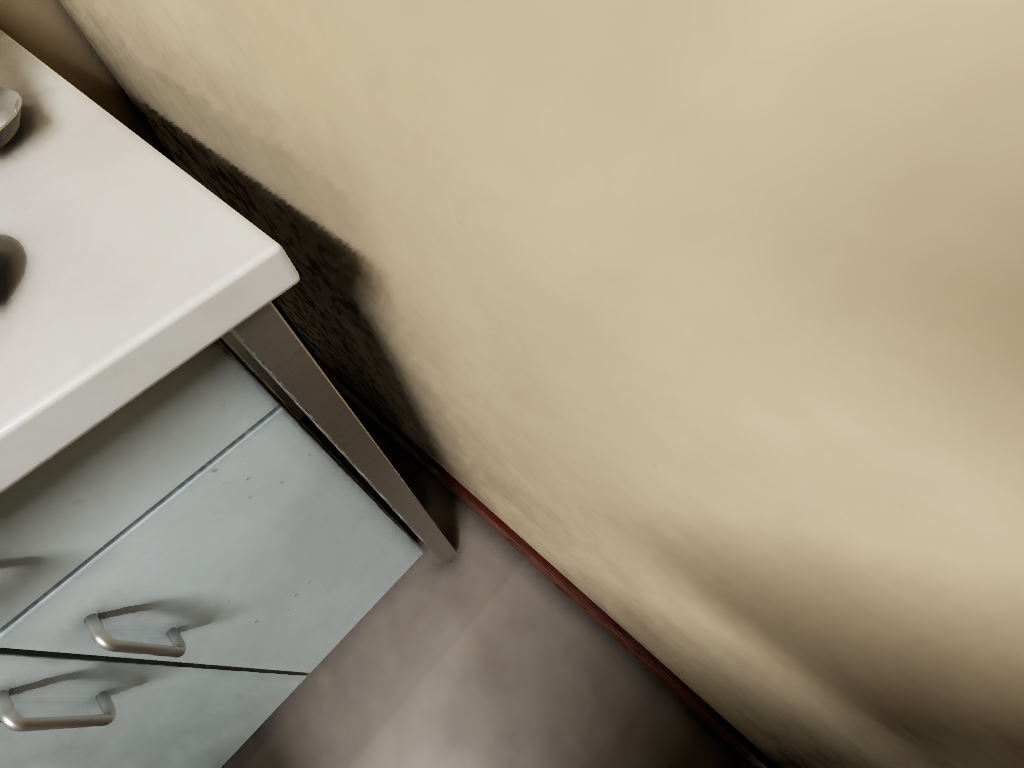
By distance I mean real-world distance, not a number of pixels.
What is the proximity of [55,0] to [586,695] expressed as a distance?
131.7 cm

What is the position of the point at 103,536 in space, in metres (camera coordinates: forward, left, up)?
(0.412, 0.343, -0.128)

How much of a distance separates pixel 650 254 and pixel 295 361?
12.95 inches

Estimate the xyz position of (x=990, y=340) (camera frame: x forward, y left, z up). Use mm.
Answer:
(143, -139, 13)

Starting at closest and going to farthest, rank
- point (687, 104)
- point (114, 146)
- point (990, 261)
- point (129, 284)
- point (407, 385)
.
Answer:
point (990, 261) < point (687, 104) < point (129, 284) < point (114, 146) < point (407, 385)

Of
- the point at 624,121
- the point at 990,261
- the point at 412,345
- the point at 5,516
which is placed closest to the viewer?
the point at 990,261

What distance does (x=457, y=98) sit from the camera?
0.756ft

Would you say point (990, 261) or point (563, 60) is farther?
point (563, 60)

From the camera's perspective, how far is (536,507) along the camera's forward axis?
2.296 feet

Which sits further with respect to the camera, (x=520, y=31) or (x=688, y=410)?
(x=688, y=410)

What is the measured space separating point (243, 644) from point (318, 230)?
560 millimetres

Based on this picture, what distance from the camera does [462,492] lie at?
1.039 meters

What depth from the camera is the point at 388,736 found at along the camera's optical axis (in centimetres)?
90.4

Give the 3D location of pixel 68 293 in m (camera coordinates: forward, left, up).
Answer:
(0.312, 0.282, 0.058)

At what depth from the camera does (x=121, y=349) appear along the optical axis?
11.17 inches

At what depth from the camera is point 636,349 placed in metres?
0.268

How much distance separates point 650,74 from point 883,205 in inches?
3.18

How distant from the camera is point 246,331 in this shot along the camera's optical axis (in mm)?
373

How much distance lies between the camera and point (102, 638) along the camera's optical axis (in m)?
0.435

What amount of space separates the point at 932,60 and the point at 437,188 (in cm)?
23.8

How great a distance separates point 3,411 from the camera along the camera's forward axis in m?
0.265

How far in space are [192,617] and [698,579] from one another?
0.550 m

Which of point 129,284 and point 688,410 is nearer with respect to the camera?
point 688,410
